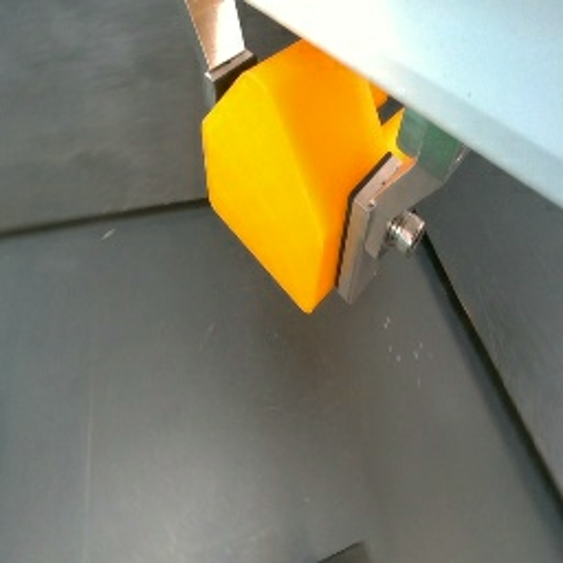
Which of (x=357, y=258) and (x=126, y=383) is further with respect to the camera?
(x=126, y=383)

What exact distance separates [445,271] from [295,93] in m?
0.188

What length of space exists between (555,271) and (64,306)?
0.319 meters

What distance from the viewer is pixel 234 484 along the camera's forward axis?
188 mm

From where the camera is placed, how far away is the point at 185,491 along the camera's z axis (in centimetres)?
18.6

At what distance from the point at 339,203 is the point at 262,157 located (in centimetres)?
3.0

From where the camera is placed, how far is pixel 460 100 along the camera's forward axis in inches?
2.44

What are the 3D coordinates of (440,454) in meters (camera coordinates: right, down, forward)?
(0.098, 0.076, 0.201)

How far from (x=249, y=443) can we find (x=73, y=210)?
19.0cm

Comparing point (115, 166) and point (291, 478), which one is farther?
point (115, 166)

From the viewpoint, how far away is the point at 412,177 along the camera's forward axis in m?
0.100

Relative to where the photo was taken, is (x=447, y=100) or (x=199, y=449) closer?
(x=447, y=100)

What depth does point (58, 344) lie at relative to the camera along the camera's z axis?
0.731 ft

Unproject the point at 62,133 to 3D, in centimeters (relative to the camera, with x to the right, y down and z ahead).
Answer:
(-15.8, -8.3, 25.2)

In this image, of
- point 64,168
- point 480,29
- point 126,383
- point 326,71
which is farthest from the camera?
point 64,168

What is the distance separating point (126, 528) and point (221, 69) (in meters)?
0.175

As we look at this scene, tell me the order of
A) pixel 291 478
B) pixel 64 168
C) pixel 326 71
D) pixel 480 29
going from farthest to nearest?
pixel 64 168 > pixel 291 478 > pixel 326 71 > pixel 480 29

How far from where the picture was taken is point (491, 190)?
243 mm

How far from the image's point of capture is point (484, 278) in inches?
9.16

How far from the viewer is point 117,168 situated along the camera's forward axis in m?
0.263

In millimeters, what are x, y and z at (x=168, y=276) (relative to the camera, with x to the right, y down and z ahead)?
(-78, -3, 251)

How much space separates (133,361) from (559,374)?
0.255 metres

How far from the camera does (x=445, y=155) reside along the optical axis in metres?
0.091
